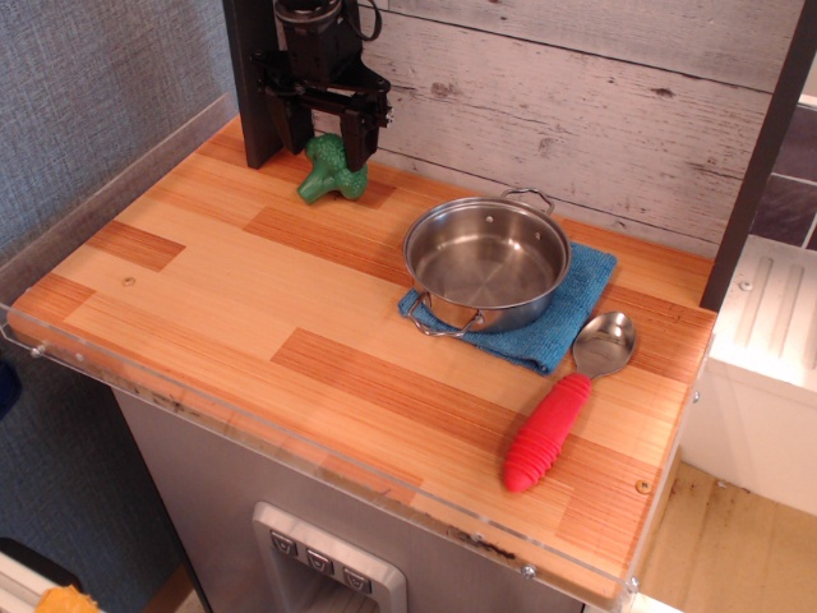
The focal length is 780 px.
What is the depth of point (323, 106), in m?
0.51
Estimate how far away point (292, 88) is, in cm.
51.6
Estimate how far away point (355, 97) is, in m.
0.49
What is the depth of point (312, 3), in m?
0.45
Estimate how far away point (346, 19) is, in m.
0.48
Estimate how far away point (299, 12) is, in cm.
45.5
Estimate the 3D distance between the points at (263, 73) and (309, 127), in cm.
5.1
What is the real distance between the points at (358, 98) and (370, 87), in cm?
1.5
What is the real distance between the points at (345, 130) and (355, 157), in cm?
2.1
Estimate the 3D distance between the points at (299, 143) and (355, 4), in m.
0.11
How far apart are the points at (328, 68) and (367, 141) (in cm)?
6.1
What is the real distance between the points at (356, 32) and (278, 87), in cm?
6.3
